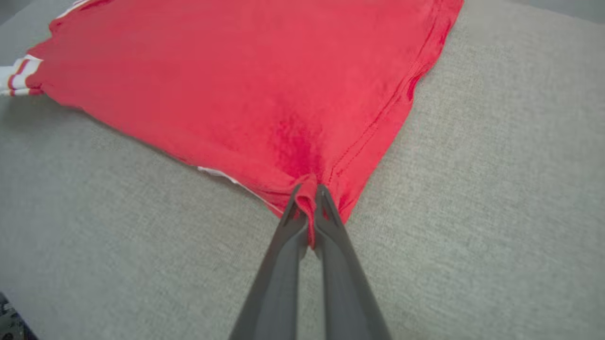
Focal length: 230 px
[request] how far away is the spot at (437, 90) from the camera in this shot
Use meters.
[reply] 0.177 m
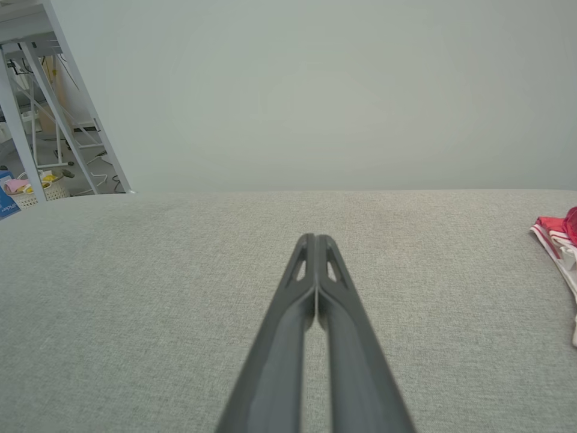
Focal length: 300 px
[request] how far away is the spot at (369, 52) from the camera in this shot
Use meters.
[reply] 0.530 m
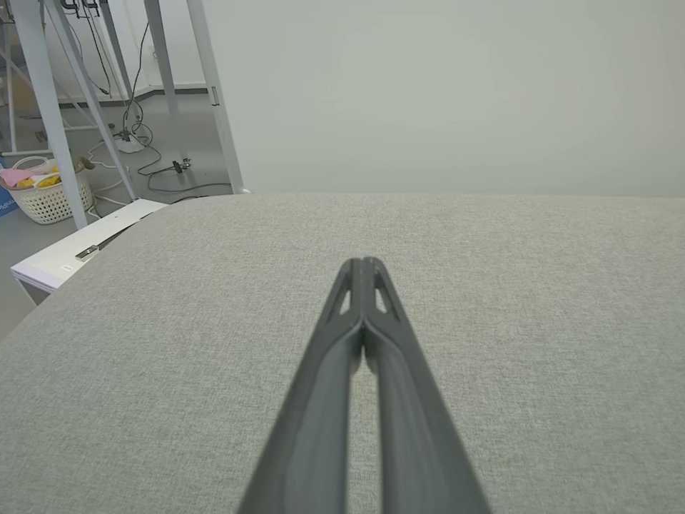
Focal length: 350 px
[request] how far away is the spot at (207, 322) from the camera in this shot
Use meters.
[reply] 0.289 m
